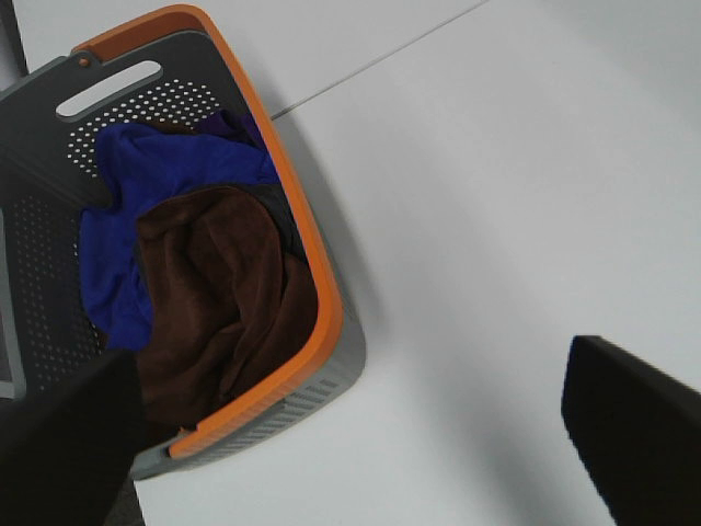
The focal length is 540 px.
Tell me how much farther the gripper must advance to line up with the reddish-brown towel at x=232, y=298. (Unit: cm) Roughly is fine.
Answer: 36 cm.
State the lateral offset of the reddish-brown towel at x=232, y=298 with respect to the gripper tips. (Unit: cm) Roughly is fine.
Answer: Left: 10 cm.
